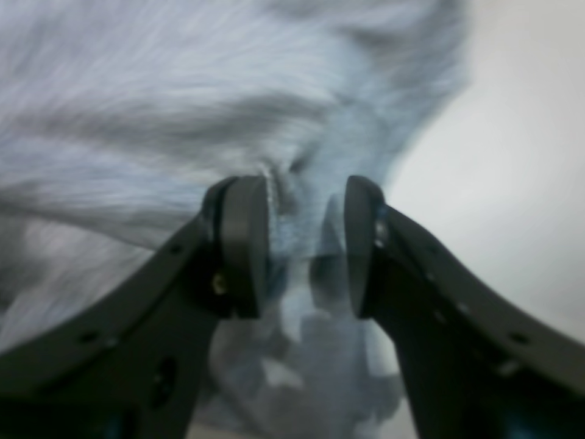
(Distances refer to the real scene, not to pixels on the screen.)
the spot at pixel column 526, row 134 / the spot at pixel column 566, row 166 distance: 3.1 centimetres
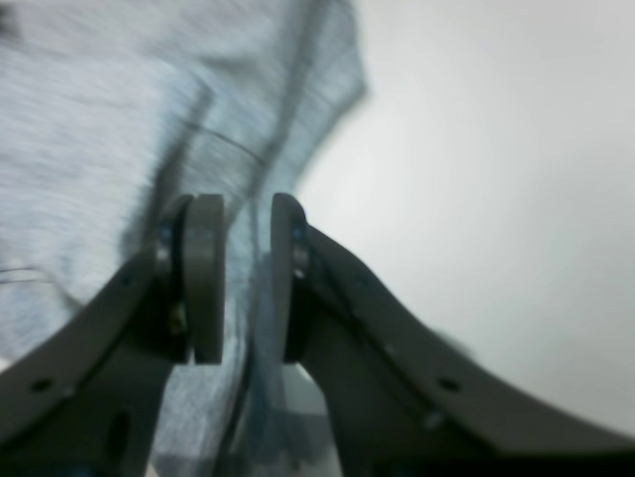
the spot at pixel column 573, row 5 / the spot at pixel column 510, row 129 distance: 5.3 centimetres
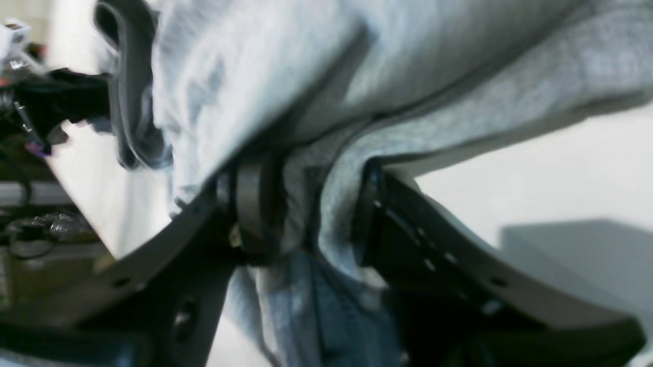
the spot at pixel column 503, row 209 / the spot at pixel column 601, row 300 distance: 3.6 centimetres
